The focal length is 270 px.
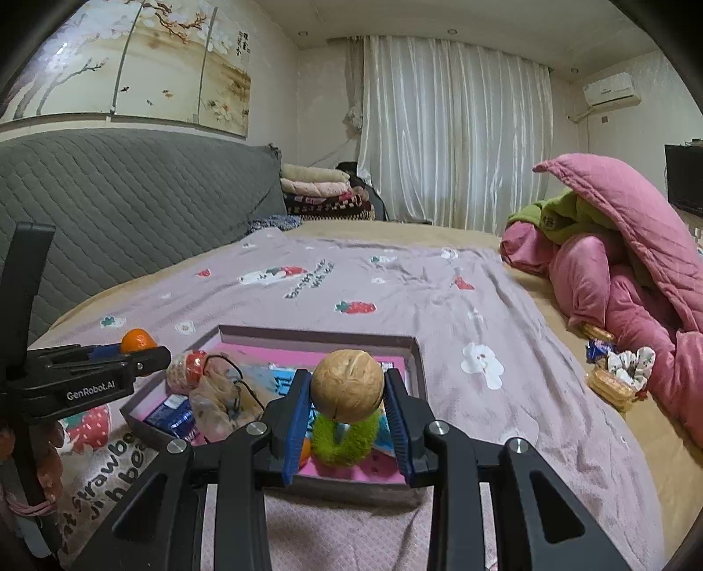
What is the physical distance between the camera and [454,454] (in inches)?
2.40

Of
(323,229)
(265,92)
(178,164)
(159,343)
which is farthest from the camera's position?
(265,92)

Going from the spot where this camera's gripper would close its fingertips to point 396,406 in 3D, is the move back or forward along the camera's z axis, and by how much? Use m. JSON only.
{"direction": "back", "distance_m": 0.040}

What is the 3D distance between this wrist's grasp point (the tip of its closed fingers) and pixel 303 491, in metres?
0.114

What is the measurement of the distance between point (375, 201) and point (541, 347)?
2.410m

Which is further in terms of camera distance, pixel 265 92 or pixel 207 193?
pixel 265 92

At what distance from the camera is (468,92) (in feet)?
6.321

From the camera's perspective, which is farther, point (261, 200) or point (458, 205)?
point (458, 205)

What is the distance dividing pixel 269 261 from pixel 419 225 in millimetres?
1069

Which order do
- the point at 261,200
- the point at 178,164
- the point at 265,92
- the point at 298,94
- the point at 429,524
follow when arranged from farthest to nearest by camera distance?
the point at 298,94
the point at 265,92
the point at 261,200
the point at 178,164
the point at 429,524

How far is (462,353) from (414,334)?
0.089m

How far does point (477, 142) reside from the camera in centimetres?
215.3

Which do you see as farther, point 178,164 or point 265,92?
point 265,92

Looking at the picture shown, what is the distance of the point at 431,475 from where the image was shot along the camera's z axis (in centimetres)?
6.1

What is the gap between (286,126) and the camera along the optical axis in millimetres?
2204

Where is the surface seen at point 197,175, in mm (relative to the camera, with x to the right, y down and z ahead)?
(-680, -591, 970)

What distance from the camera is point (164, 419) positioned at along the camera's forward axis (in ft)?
0.657

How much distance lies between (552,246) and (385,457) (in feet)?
2.838

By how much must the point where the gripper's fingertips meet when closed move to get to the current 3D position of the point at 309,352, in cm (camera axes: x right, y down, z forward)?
(-5.6, 2.7, 24.4)

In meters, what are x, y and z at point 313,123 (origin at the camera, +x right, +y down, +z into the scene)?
(-0.386, -1.986, 2.410)

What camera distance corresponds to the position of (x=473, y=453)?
6.1cm

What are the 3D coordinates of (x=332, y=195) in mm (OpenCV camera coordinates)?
(-116, -813, 1847)

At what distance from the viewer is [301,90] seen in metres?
2.250

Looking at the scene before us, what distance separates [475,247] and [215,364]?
949mm

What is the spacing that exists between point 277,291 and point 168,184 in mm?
749

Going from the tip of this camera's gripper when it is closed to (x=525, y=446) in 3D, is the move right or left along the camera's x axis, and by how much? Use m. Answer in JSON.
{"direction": "right", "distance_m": 0.050}

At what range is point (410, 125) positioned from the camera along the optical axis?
2.239 meters
